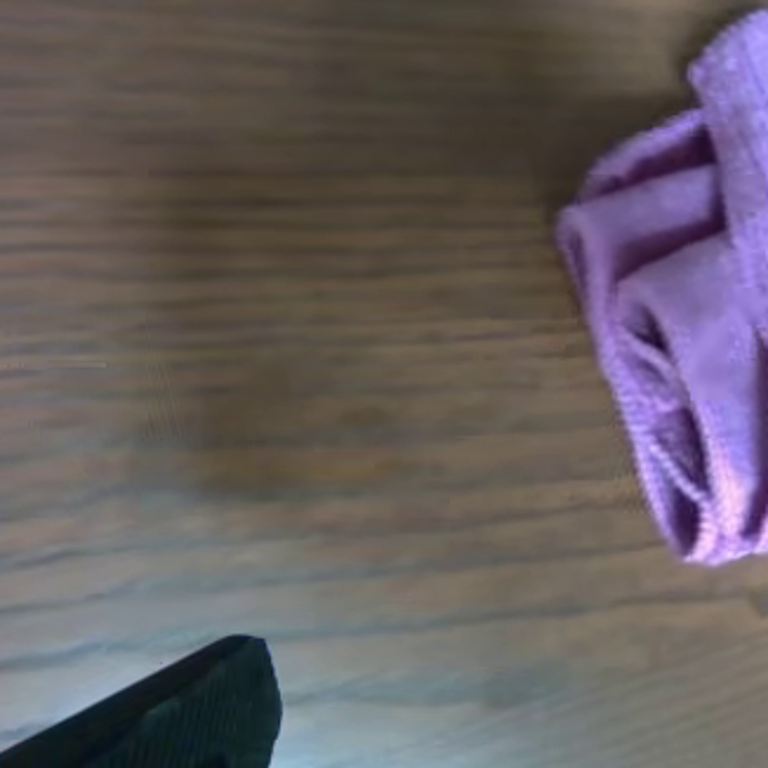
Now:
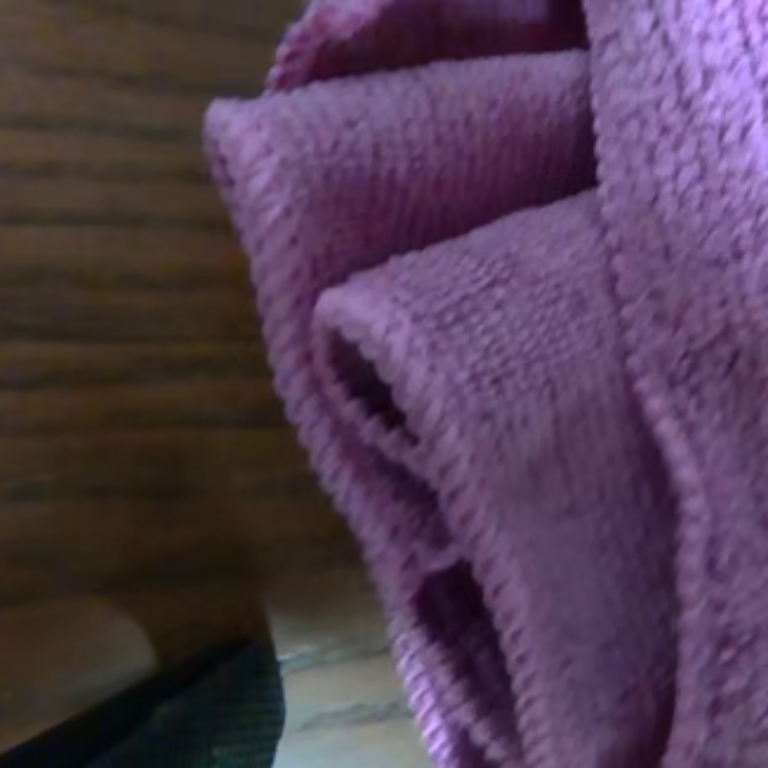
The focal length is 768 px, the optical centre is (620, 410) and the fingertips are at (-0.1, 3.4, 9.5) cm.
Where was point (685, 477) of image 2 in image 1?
out of view
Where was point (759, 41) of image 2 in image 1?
out of view
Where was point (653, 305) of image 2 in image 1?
[757, 280]
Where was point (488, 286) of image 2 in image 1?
[685, 275]
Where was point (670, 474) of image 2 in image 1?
out of view
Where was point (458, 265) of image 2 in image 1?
[670, 267]
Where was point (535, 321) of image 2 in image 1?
[708, 290]
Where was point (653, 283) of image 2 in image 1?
[756, 270]
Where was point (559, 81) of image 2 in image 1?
[705, 181]
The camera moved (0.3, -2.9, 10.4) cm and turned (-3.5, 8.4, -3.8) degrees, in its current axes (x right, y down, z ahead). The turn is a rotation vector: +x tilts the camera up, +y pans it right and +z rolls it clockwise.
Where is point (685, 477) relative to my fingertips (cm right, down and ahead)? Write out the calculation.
Match in image 1: out of view, so can't triangulate
Estimated depth ≈ 8.2 cm
Right of the camera = (x - centre x) × depth / focal length = (685 - 620) × 8.2 / 768 = 0.7 cm
Down from the camera = (y - centre y) × depth / focal length = (477 - 410) × 8.2 / 768 = 0.7 cm
Offset = (right, down, depth) - fingertips = (0.7, 0.7, 8.2) - (-0.1, 3.4, 9.5) = (0.8, -2.7, -1.3) cm
Between the fingers? no
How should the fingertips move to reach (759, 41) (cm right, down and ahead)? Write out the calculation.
Match in image 1: out of view, so can't triangulate
Estimated depth ≈ 8.3 cm
Right of the camera = (x - centre x) × depth / focal length = (759 - 620) × 8.3 / 768 = 1.5 cm
Down from the camera = (y - centre y) × depth / focal length = (41 - 410) × 8.3 / 768 = -4.0 cm
Offset = (right, down, depth) - fingertips = (1.5, -4.0, 8.3) - (-0.1, 3.4, 9.5) = (1.6, -7.4, -1.2) cm
Between the fingers? no
